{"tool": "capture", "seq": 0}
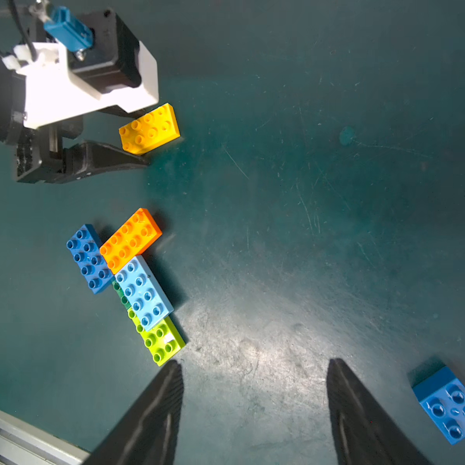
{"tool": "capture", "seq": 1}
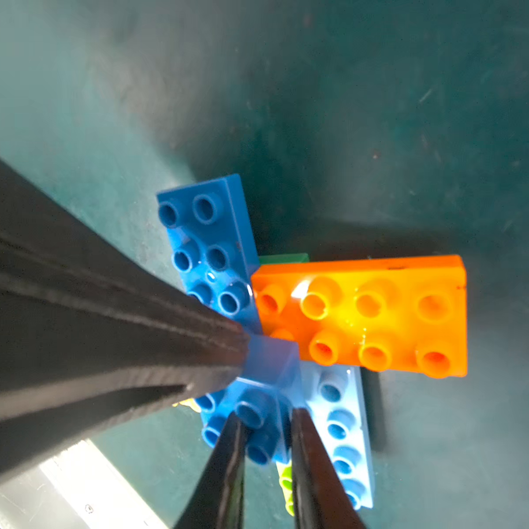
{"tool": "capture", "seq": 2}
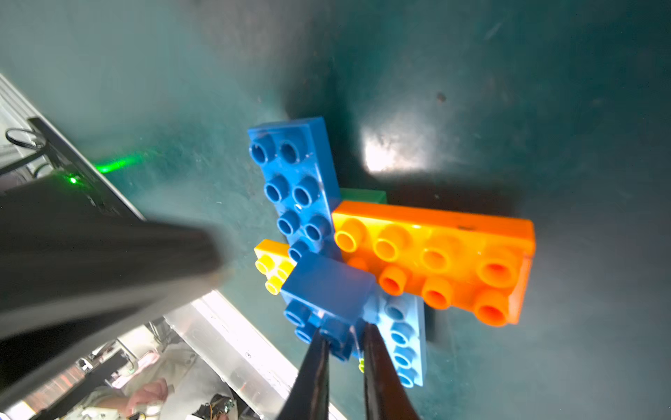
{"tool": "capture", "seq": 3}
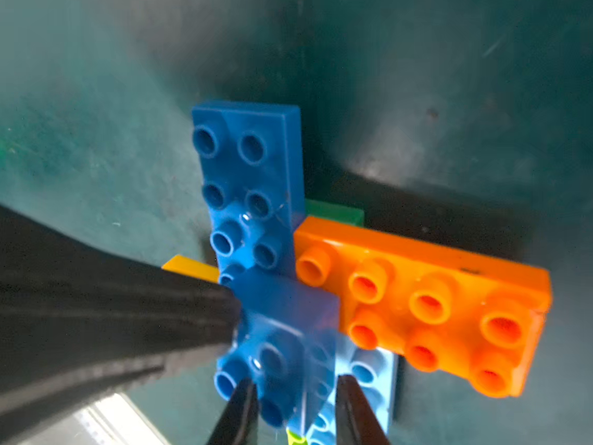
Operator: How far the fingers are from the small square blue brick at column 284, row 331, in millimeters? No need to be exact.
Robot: Approx. 21 mm
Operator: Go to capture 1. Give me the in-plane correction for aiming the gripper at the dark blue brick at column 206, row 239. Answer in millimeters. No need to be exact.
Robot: 18 mm to the left; 47 mm up
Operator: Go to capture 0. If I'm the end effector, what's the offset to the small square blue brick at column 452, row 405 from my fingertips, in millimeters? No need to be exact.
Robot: 152 mm to the right; 104 mm down; 56 mm forward
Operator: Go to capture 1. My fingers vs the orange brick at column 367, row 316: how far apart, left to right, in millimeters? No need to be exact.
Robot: 33 mm to the right
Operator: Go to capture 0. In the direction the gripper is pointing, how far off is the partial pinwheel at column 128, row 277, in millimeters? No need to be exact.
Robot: Approx. 158 mm
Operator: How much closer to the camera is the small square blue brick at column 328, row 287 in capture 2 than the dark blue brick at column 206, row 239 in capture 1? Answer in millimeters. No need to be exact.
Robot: 20 mm
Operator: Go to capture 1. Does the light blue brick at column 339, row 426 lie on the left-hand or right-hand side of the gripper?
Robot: Right
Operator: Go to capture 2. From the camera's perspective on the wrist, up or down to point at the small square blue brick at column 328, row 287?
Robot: Up
